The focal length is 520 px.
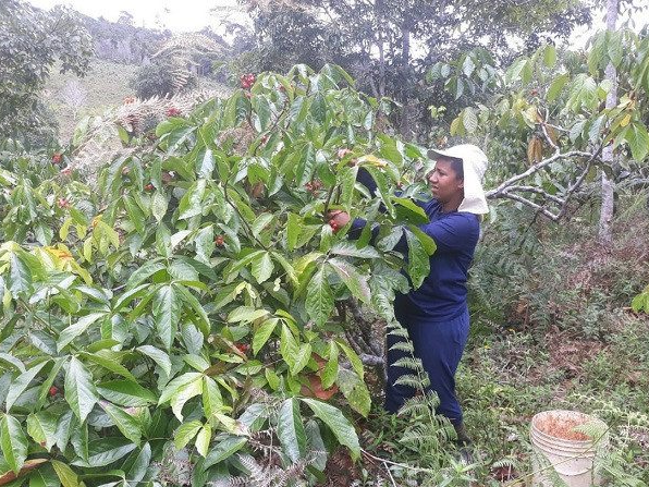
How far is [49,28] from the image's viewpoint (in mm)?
6159

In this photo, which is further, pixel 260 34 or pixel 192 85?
pixel 260 34

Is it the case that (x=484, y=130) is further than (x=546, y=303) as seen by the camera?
Yes

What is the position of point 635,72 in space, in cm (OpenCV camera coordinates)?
(128, -70, 217)

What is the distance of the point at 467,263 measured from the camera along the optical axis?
2153 millimetres

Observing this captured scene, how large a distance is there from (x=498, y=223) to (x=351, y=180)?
2504mm

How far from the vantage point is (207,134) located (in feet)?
5.48

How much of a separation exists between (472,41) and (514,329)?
499 centimetres

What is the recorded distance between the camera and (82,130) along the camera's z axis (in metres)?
2.10

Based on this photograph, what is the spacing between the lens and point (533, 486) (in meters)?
1.74

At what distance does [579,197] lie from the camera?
161 inches

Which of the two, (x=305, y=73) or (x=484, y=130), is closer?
(x=305, y=73)

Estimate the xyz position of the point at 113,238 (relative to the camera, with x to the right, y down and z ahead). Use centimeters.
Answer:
(-69, -2, 168)

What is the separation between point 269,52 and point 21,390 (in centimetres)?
683

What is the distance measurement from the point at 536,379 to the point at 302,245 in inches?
74.6

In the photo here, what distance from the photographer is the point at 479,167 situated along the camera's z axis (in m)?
2.11

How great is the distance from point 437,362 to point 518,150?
2.70m

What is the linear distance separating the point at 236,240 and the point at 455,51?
633cm

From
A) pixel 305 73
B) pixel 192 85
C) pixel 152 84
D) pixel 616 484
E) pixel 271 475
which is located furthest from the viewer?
pixel 152 84

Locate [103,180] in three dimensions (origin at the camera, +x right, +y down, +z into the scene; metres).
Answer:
(-0.80, -0.23, 1.86)

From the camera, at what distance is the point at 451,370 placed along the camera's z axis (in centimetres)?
215

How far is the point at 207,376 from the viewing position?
4.27ft

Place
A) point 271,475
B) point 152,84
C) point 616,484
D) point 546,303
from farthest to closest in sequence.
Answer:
point 152,84
point 546,303
point 616,484
point 271,475
